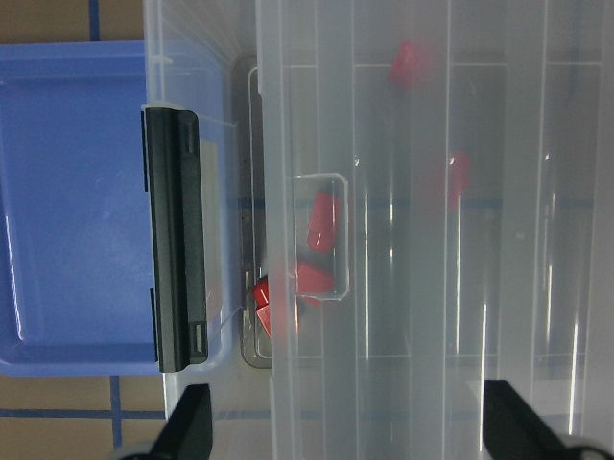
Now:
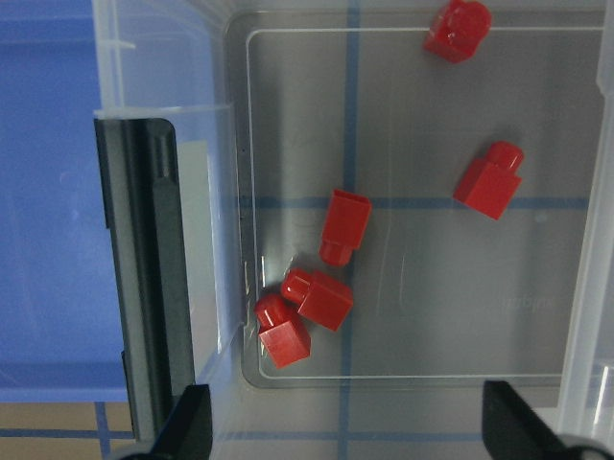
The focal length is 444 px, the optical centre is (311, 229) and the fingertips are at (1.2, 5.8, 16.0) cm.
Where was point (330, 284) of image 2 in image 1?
[315, 267]
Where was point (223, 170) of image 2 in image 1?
[228, 172]
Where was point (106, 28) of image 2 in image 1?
[154, 47]
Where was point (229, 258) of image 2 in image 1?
[232, 245]
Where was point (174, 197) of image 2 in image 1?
[196, 168]
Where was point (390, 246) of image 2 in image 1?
[363, 239]
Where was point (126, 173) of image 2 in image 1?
[164, 145]
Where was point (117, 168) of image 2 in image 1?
[158, 141]
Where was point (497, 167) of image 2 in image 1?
[445, 171]
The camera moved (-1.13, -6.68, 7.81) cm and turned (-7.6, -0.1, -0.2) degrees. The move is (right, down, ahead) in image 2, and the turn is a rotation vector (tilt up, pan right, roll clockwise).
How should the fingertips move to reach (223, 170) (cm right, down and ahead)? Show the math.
Same point in image 1: (228, 172)
Lens distortion: small
Corrected for the turn = (228, 172) rotated by (7.6, 0.1, 0.2) degrees = (227, 110)
Shift in y = 110 − 170 = -60 px
Pixels from centre = 110 − 229 = -119 px
Depth = (focal length × move down − pixels from centre × move ahead) ÷ shift = (444 × (-6.68) − (-119) × 7.81) ÷ (-60) = (-2965.92 − (-929.39)) ÷ (-60) = -2036.53 ÷ (-60) = 33.9 cm
Right of the camera = (x − centre x) × depth ÷ focal length = (223 − 311) × 33.9 ÷ 444 = -6.7 cm
Down from the camera = (y − centre y) × depth ÷ focal length = (170 − 229) × 33.9 ÷ 444 = -4.5 cm
From the fingertips = (right, down, depth) − fingertips = (-6.7, -4.5, 33.9) − (1.2, 5.8, 16.0) = (-7.9, -10.3, 17.9) cm
Between the fingers? no
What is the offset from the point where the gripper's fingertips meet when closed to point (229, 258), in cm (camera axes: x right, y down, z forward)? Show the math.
Same point in image 1: (232, 245)
Lens distortion: small
Corrected for the turn = (232, 245) rotated by (7.6, 0.1, 0.2) degrees = (233, 186)
Shift in y = 186 − 258 = -72 px
Pixels from centre = 186 − 229 = -43 px
Depth = (focal length × move down − pixels from centre × move ahead) ÷ shift = (444 × (-6.68) − (-43) × 7.81) ÷ (-72) = (-2965.92 − (-335.83)) ÷ (-72) = -2630.09 ÷ (-72) = 36.5 cm
Right of the camera = (x − centre x) × depth ÷ focal length = (229 − 311) × 36.5 ÷ 444 = -6.7 cm
Down from the camera = (y − centre y) × depth ÷ focal length = (258 − 229) × 36.5 ÷ 444 = 2.4 cm
From the fingertips = (right, down, depth) − fingertips = (-6.7, 2.4, 36.5) − (1.2, 5.8, 16.0) = (-7.9, -3.4, 20.5) cm
Between the fingers? no
